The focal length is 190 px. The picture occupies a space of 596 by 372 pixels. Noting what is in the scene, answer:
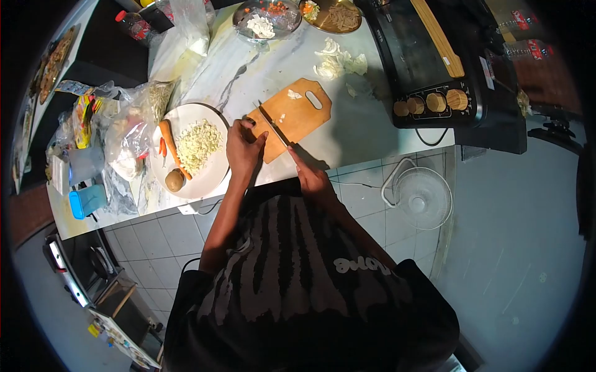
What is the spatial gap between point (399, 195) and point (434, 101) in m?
1.262

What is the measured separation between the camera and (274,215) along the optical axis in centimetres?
38.0

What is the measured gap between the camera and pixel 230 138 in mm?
396

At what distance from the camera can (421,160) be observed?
161.7cm

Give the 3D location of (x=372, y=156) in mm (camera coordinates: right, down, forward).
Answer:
(216, -107, 538)

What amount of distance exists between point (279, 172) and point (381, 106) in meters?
0.361

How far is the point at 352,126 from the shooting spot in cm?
49.8

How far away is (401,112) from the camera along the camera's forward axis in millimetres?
421

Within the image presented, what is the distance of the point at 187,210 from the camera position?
2.036 ft

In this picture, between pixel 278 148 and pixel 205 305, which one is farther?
pixel 278 148

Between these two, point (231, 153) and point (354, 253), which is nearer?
point (354, 253)

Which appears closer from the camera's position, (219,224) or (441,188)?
(219,224)

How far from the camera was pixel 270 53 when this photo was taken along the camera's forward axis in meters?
0.414

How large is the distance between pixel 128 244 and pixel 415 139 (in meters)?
2.500

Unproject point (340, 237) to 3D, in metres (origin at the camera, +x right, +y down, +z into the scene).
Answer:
(0.067, 0.077, 0.313)

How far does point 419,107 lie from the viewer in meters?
0.352

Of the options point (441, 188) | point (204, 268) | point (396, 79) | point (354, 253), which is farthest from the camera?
point (441, 188)

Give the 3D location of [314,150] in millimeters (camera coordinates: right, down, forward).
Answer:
(36, -109, 495)

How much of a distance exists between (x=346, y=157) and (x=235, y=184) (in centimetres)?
31.0

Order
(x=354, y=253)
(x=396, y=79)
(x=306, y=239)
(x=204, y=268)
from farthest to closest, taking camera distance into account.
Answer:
(x=396, y=79), (x=204, y=268), (x=306, y=239), (x=354, y=253)

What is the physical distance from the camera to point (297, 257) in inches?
10.36

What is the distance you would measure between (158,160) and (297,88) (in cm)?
43.2

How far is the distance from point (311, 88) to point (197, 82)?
1.042 feet
